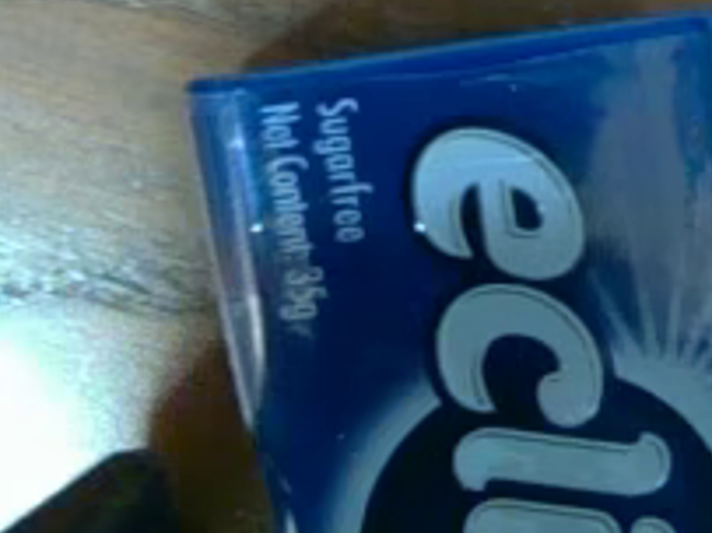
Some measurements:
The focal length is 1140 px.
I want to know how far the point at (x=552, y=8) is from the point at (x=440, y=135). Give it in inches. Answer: 1.0
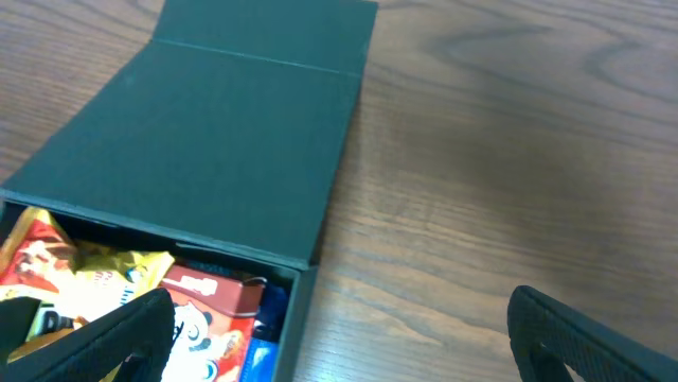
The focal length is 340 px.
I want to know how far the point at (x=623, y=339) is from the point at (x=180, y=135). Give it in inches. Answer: 10.2
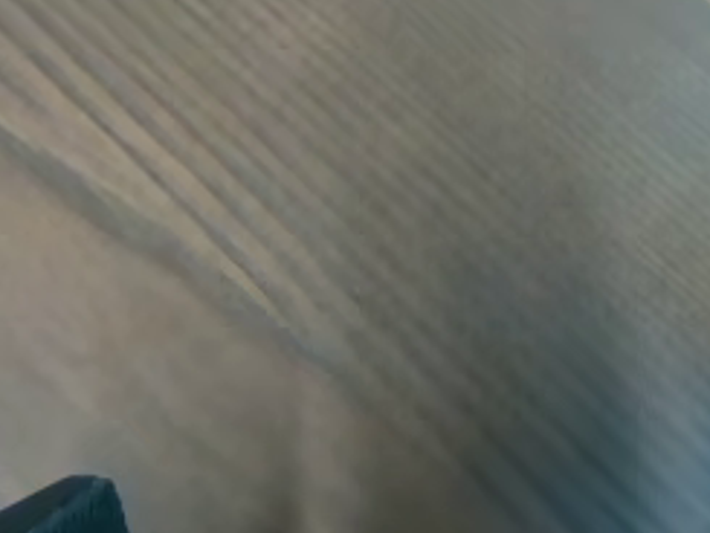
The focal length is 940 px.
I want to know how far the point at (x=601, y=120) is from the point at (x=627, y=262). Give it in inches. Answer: 1.8
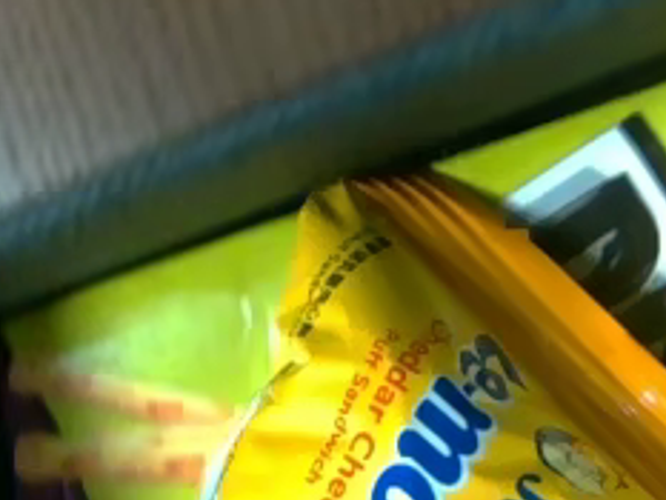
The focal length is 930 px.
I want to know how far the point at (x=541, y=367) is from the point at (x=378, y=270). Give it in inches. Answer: 0.7
